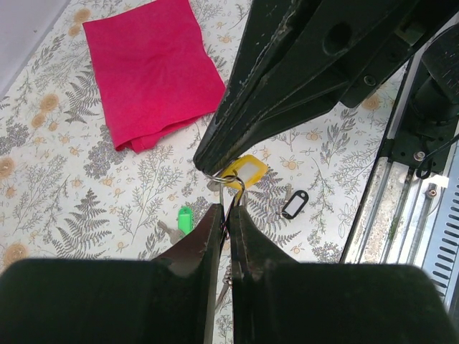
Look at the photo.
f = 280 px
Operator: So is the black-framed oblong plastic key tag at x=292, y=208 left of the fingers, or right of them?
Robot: Hmm, right.
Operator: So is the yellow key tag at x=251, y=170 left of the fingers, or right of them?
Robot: Hmm, right.
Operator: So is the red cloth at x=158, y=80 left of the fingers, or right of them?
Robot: Hmm, left.
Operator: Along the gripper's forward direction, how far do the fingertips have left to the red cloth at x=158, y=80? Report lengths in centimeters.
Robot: Around 35.6 cm forward.
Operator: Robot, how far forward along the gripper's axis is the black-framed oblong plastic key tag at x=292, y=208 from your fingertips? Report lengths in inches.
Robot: Looks like 5.5 in.
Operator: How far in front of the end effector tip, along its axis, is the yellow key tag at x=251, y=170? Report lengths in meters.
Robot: 0.017 m forward.
